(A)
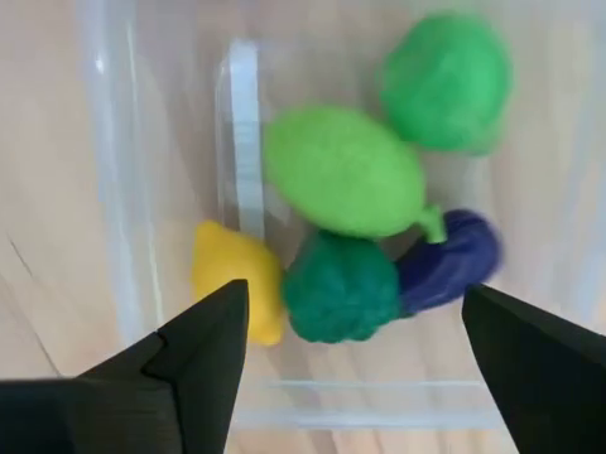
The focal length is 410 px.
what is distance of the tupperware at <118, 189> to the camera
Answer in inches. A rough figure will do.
8
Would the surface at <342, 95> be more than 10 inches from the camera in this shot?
Nope
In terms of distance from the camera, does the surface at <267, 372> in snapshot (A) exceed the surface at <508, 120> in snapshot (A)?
Yep
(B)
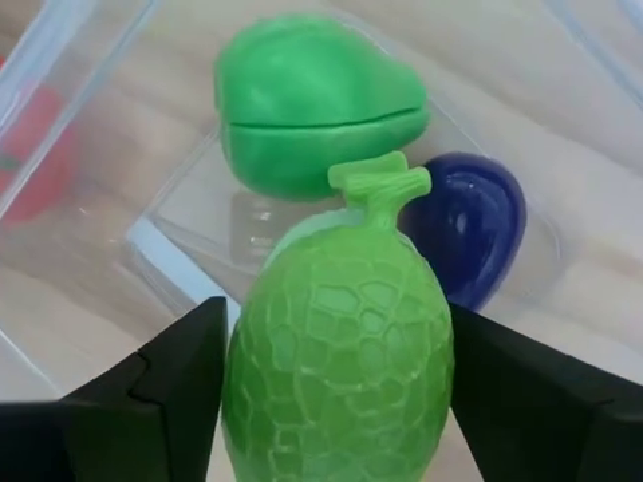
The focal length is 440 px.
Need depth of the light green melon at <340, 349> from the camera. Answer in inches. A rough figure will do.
3
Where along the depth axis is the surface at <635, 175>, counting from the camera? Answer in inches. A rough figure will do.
6
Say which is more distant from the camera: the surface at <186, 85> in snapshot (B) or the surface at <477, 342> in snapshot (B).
surface at <186, 85> in snapshot (B)
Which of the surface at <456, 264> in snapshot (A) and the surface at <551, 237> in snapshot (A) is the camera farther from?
surface at <551, 237> in snapshot (A)
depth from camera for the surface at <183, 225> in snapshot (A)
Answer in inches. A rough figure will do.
8
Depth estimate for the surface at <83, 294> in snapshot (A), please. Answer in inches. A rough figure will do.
9
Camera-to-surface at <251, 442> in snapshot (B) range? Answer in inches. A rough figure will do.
3
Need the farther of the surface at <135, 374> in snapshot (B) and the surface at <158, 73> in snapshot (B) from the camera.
surface at <158, 73> in snapshot (B)
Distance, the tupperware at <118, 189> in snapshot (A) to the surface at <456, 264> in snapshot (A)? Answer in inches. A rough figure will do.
6
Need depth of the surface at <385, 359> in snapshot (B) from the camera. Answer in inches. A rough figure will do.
3
